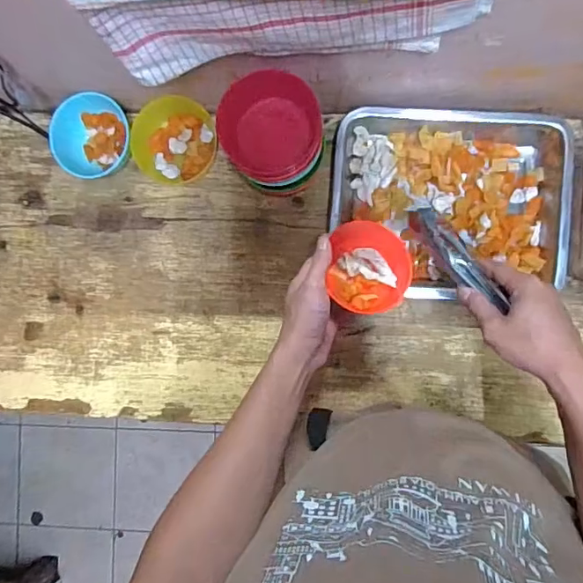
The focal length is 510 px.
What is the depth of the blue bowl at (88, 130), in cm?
72.1
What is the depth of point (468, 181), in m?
0.657
